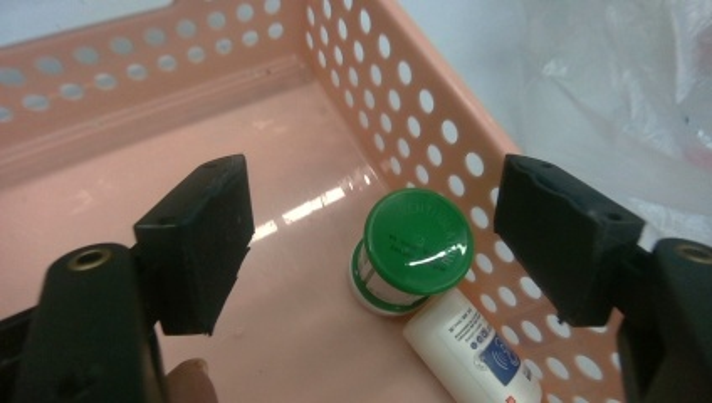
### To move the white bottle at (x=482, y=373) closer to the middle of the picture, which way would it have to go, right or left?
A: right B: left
B: left

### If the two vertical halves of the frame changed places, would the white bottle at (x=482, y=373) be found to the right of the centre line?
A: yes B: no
B: no

